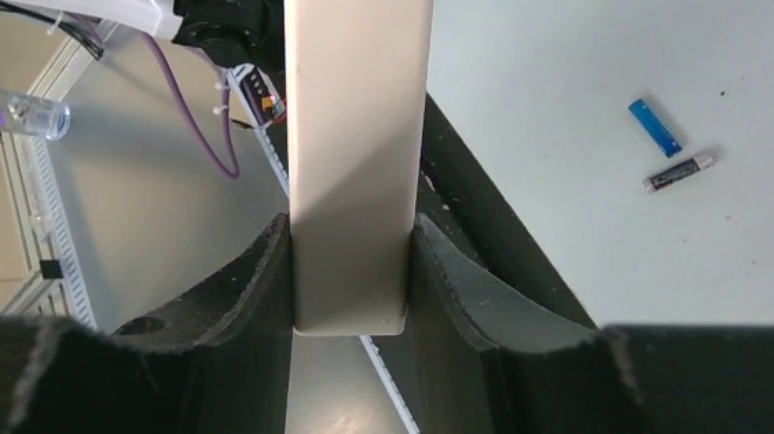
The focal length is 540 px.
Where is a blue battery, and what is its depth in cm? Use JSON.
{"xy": [639, 109], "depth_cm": 36.2}
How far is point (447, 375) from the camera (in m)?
0.084
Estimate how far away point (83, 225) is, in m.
0.719
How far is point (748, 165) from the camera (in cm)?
32.9
